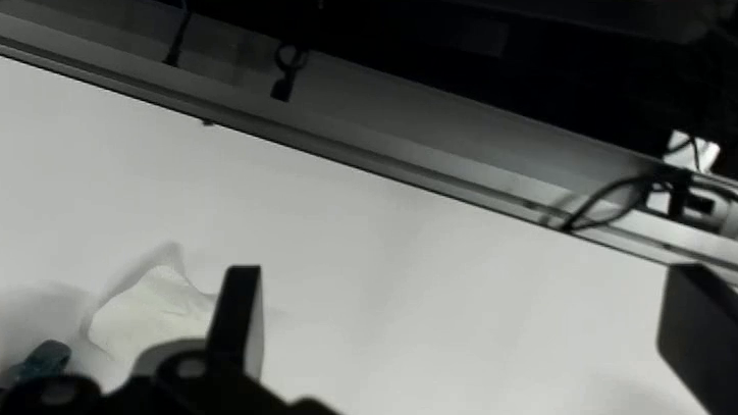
Question: Guess how far point (39, 258) is from the lens.
Answer: 728 millimeters.

Question: Camera distance of point (512, 387)?
Answer: 755 millimeters.

Question: Is it more than 1600 millimeters from the camera to point (293, 47)? True or false?
Answer: False.

Question: When you look at this picture and think about how far things are from the camera, which would you say is nearer, point (242, 388) or point (544, 220)?
Answer: Point (242, 388).

